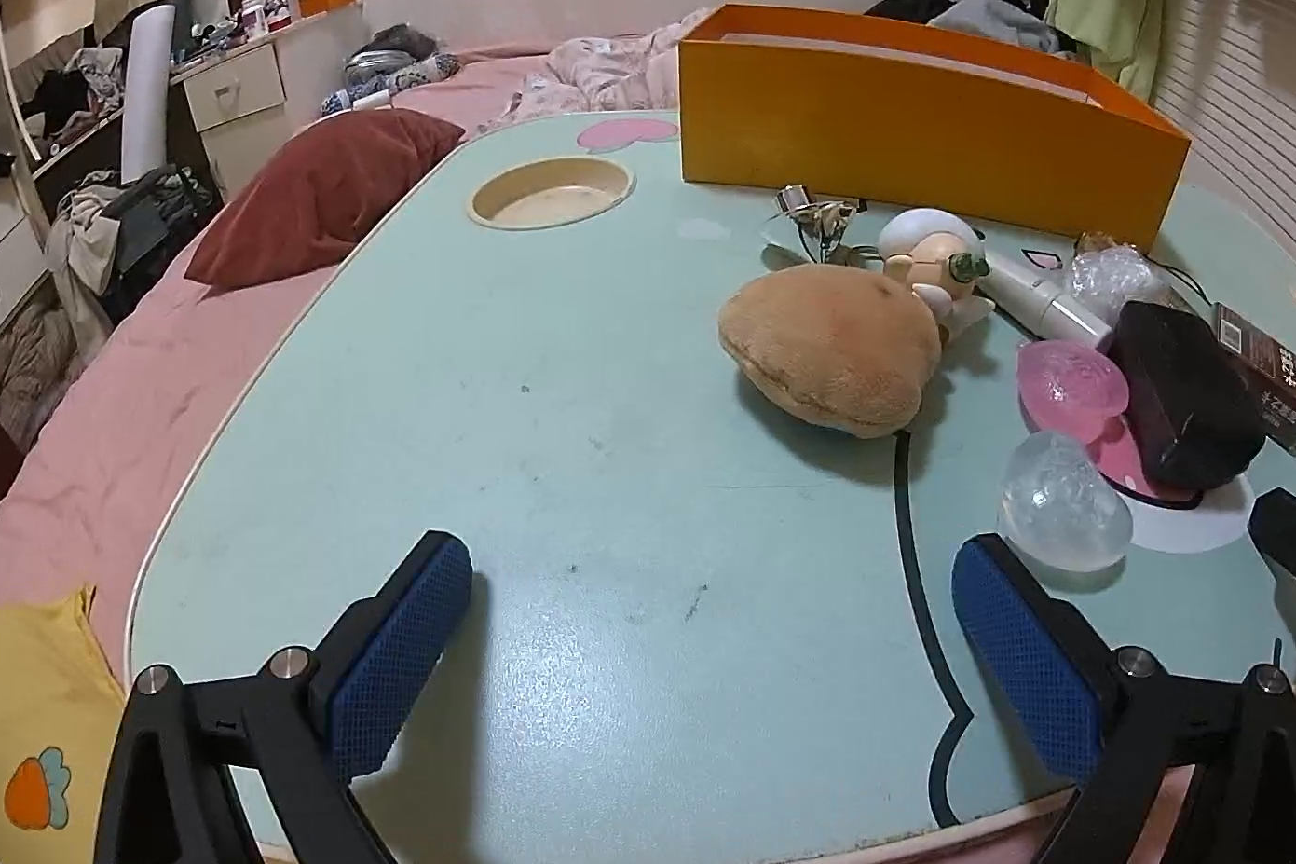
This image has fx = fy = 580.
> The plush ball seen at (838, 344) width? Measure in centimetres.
5.5 centimeters
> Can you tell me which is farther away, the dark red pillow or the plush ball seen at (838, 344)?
the dark red pillow
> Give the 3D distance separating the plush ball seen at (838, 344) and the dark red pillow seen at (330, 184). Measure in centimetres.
82.3 centimeters
